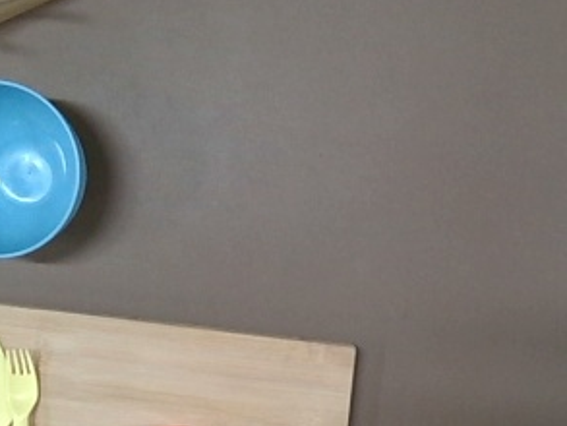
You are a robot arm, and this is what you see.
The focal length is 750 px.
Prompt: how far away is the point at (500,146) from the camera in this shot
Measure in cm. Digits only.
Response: 59.7

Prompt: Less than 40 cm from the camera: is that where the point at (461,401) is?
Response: no

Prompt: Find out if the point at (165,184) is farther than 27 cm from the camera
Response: yes

